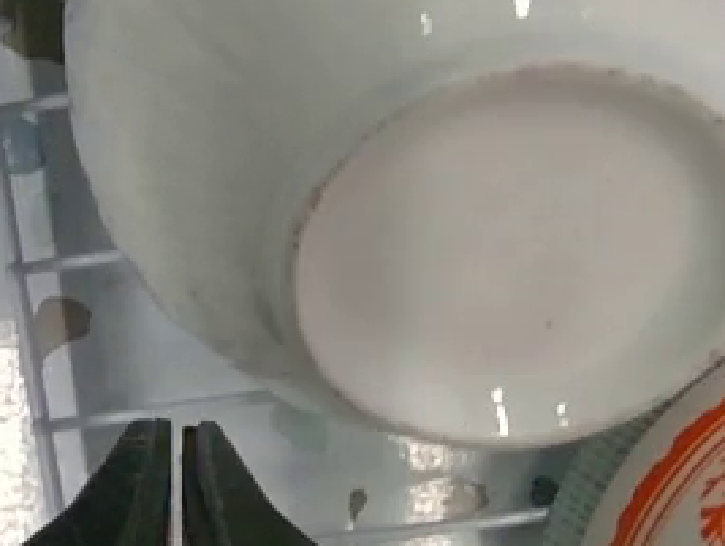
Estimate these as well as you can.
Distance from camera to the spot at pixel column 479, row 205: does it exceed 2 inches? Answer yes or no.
Yes
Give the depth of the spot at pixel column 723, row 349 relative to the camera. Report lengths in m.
The distance between the lens and the spot at pixel column 723, row 349 is 0.133 metres.
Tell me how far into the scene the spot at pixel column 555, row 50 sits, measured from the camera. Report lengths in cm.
The spot at pixel column 555, row 50 lies at roughly 11.0 centimetres from the camera.
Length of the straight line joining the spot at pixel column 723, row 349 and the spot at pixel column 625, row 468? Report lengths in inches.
Taking depth into account, the spot at pixel column 723, row 349 and the spot at pixel column 625, row 468 are 2.1 inches apart.
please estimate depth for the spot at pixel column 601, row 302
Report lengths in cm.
The depth of the spot at pixel column 601, row 302 is 12.9 centimetres.
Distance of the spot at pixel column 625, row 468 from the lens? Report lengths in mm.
The range from the camera to the spot at pixel column 625, row 468 is 181 millimetres.
